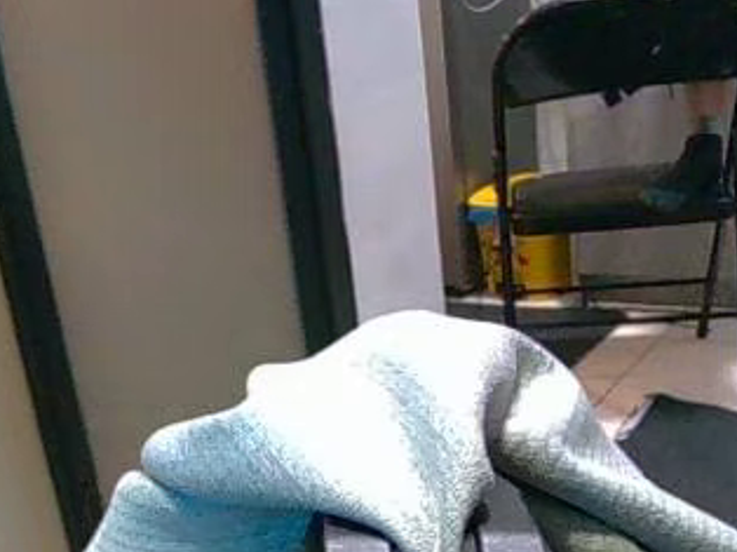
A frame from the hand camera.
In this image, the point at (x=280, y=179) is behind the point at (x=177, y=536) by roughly 93.6 centimetres.
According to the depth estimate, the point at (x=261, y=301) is 105.2 centimetres from the camera.
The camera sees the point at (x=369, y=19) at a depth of 111.6 centimetres.
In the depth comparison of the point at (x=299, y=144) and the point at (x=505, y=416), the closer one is the point at (x=505, y=416).
